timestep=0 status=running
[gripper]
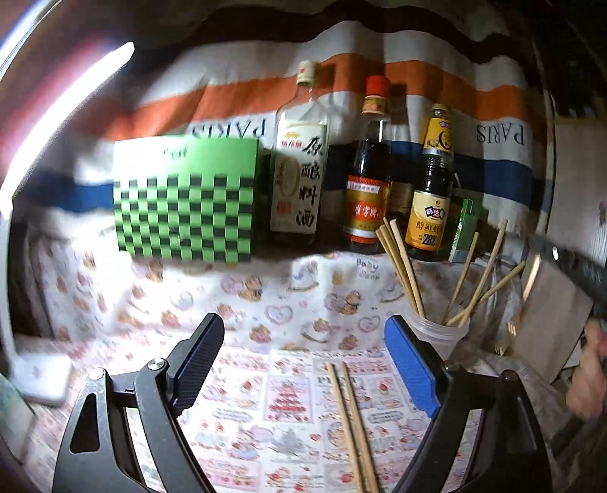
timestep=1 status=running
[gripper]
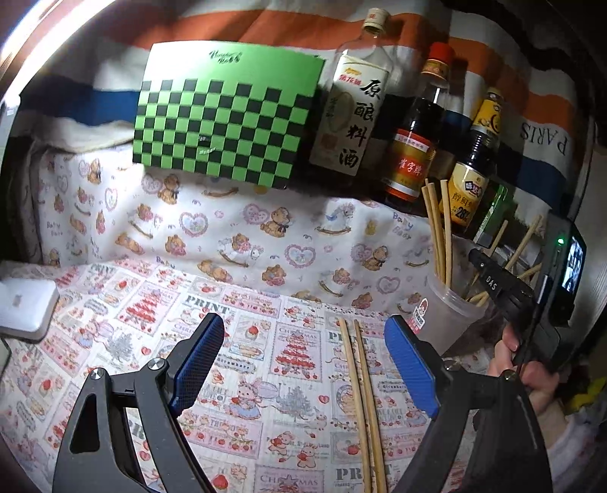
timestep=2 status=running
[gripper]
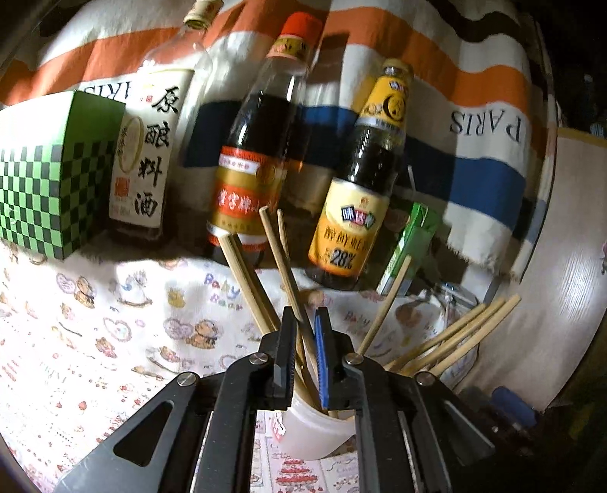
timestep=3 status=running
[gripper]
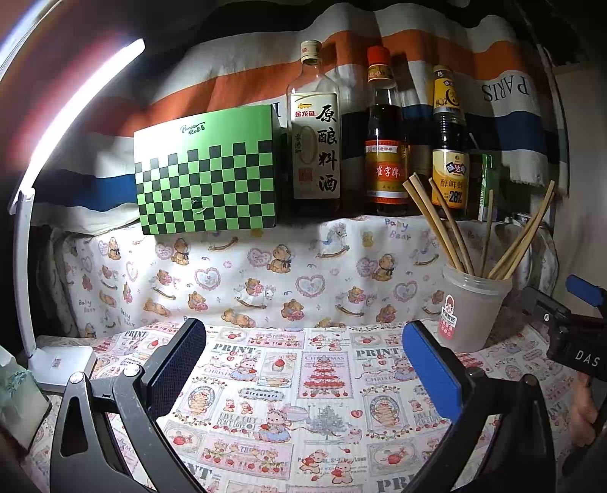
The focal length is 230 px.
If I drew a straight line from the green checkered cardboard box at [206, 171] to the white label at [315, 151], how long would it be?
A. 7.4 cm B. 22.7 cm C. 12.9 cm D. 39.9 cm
C
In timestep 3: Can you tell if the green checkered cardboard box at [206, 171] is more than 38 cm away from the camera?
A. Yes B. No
B
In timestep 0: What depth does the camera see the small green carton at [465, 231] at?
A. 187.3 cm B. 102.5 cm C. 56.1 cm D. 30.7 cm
D
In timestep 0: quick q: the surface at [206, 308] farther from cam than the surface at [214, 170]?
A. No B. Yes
B
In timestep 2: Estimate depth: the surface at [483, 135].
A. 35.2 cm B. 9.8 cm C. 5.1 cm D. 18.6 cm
D
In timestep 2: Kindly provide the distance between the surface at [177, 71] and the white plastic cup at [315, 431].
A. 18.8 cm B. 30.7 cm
B
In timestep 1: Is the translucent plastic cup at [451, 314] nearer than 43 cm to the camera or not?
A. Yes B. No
A
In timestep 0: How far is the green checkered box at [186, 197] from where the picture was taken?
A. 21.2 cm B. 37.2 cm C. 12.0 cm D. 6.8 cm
A
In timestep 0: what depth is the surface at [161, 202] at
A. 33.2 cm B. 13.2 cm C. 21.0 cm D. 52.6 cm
C
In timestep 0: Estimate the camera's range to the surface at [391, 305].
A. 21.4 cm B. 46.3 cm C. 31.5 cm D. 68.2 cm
C
